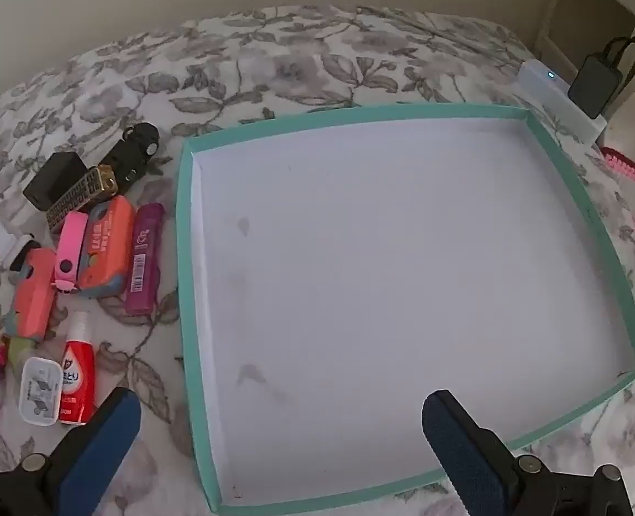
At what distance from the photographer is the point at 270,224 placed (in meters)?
0.215

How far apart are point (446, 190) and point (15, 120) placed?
557 mm

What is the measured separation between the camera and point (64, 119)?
0.965 feet

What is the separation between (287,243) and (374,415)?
0.369 feet

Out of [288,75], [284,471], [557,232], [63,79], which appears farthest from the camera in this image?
[63,79]

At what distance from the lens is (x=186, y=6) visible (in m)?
0.379

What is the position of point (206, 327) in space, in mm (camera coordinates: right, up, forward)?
(-63, -39, 183)

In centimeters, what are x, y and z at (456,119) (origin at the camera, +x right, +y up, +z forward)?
(11.5, 11.3, 24.5)

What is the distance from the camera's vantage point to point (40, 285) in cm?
18.1

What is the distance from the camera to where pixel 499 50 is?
0.344 m

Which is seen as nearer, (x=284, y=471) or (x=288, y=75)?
(x=284, y=471)

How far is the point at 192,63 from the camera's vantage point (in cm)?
31.7

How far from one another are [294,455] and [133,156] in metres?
0.231

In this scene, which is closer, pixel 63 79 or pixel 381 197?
pixel 381 197

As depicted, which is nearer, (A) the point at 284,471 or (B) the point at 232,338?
(A) the point at 284,471

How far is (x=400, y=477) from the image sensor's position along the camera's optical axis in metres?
0.148

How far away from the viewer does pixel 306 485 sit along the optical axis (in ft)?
0.480

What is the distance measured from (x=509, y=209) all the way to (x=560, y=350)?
4.18 inches

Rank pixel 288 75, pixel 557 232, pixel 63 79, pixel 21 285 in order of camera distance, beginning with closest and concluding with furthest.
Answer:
pixel 21 285 → pixel 557 232 → pixel 288 75 → pixel 63 79

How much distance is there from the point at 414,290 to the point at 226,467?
0.475 ft

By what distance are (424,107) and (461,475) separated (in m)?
0.237

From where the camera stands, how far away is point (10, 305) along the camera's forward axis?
0.192m

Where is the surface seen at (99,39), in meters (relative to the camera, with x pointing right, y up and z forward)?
(-0.337, 0.374, 0.388)
